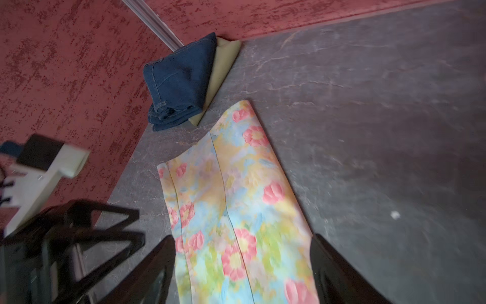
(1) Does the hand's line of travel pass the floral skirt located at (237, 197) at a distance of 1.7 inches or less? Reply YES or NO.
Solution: NO
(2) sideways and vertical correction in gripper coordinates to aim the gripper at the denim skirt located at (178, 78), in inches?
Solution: 6.2 inches to the left, 1.7 inches up
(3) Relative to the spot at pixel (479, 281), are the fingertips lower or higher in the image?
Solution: higher
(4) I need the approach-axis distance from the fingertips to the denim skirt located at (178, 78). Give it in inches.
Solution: 15.4 inches
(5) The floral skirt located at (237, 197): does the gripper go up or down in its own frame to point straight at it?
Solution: down
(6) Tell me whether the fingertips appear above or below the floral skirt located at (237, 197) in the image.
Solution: below
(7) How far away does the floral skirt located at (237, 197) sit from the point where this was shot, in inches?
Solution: 10.9 inches
